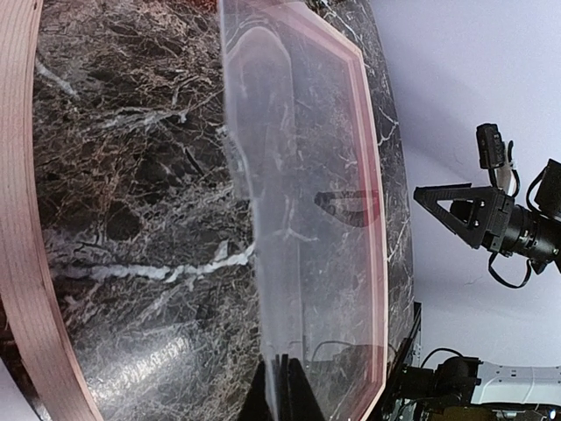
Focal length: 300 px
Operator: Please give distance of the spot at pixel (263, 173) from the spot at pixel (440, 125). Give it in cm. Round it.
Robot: 49 centimeters.
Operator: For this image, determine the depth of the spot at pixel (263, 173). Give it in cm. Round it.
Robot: 19 centimeters.
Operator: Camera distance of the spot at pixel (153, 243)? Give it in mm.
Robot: 127 millimeters.
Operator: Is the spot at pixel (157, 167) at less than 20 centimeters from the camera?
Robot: Yes.
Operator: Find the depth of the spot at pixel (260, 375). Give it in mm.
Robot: 77 millimeters.
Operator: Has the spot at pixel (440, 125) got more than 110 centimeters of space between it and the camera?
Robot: No.
